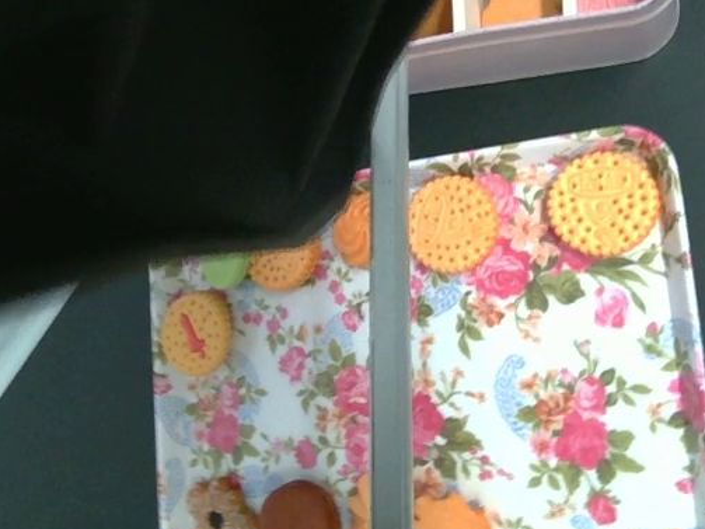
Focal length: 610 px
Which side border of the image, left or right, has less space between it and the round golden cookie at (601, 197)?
Right
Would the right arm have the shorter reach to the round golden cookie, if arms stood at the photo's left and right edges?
Yes
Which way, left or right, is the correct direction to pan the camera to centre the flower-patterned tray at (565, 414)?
Right
